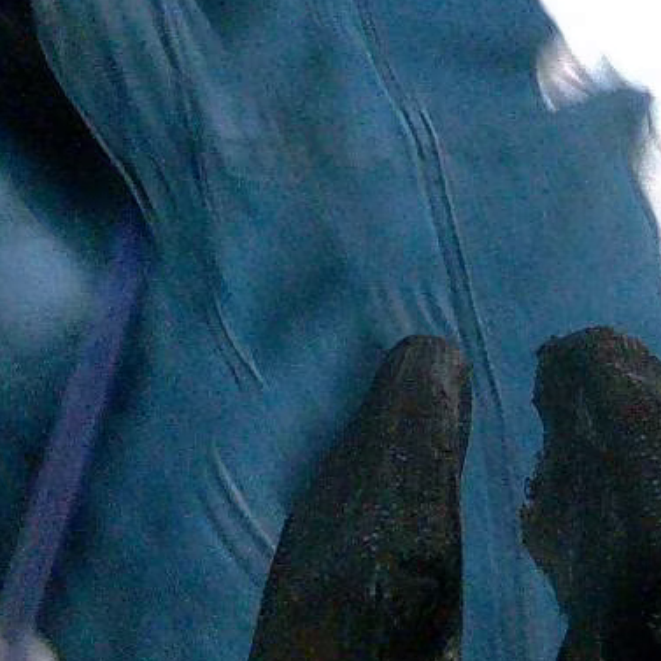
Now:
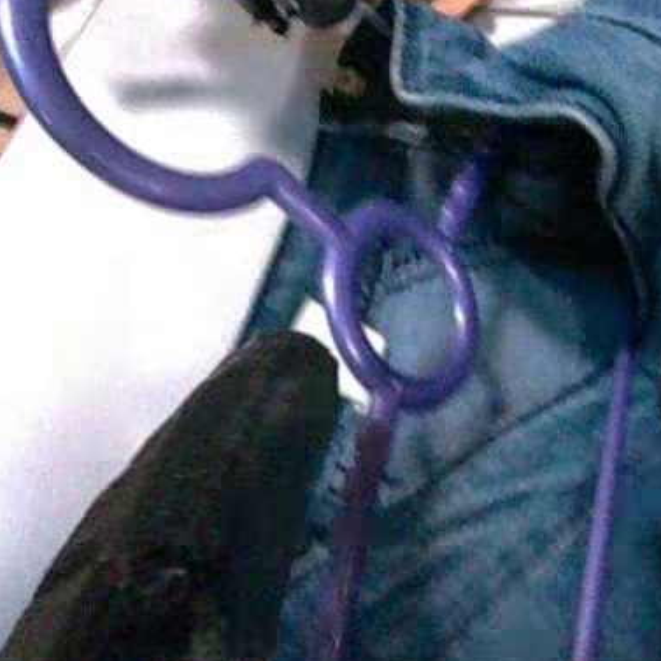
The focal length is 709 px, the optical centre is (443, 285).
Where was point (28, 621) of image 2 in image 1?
on the gripper
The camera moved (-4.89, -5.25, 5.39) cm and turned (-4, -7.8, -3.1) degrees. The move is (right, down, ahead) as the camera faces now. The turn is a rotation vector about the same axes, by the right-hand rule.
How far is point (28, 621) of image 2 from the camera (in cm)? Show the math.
Match in image 1: it moves with the camera, so can't triangulate
Estimated depth ≈ 5.8 cm
